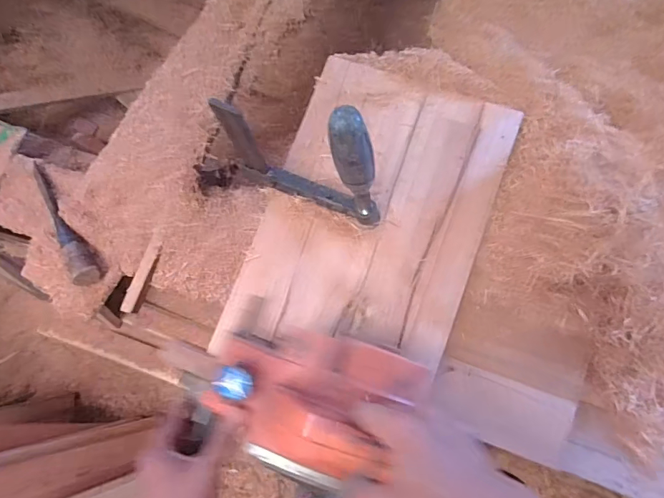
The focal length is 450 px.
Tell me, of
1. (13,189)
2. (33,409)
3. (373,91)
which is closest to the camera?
(373,91)

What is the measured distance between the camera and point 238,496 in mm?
1323

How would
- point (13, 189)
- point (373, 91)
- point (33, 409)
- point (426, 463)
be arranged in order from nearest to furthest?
point (426, 463)
point (373, 91)
point (13, 189)
point (33, 409)

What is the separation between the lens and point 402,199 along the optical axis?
52.2 cm

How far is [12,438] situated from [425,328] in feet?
3.610

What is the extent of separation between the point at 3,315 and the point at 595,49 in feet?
5.609

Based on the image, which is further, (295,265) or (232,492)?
(232,492)

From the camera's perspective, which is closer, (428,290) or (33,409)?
(428,290)

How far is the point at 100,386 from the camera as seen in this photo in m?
1.429

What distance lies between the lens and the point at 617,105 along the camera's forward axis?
0.566 m

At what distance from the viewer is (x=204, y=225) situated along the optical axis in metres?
0.692

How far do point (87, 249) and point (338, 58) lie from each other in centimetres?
48.5

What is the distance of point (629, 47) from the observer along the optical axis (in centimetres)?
59.8

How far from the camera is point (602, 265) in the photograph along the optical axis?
0.456m

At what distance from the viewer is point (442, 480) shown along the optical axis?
333 mm

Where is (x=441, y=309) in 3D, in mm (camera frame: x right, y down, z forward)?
(122, 67, 500)

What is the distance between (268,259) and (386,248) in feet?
0.451

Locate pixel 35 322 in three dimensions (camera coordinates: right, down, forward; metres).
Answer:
(-0.982, 0.243, 1.487)

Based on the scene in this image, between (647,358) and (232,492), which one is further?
(232,492)

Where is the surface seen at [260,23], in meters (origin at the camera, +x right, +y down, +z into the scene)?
(-0.121, -0.379, 0.754)

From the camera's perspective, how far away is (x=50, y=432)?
1.144 metres

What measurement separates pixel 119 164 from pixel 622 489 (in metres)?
0.809

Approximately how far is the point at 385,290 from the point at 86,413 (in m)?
1.309
